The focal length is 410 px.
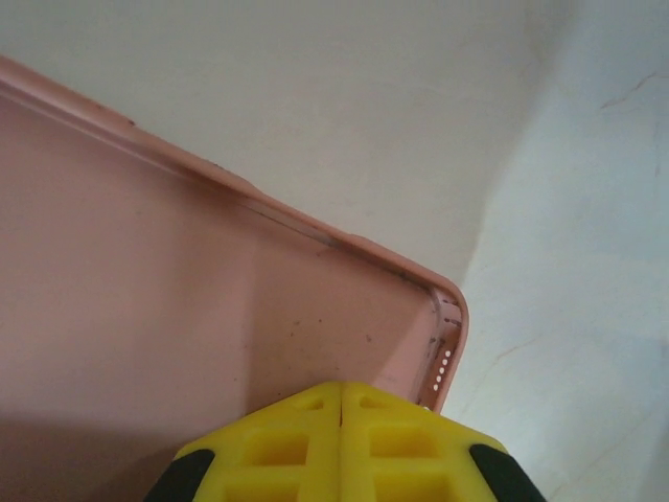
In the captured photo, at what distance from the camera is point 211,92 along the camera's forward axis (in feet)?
0.247

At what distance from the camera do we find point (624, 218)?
149 mm

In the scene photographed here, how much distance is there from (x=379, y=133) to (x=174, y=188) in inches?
1.85

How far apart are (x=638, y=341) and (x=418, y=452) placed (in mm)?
139

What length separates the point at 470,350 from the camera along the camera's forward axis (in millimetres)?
115

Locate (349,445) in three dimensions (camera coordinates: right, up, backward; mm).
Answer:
(2, -31, -64)

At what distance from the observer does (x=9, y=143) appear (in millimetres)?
61

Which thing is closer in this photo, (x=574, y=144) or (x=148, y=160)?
(x=148, y=160)

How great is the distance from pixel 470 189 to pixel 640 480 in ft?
0.529

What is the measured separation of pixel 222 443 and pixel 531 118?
0.378 feet

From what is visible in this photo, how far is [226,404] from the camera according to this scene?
0.262ft

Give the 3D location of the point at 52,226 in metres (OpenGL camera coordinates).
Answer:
(-0.044, 0.004, -0.064)

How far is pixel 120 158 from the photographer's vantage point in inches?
2.69

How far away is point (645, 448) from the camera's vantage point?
174 millimetres

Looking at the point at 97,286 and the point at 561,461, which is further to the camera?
the point at 561,461

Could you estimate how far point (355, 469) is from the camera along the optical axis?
0.058m

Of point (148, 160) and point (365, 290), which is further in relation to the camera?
point (365, 290)
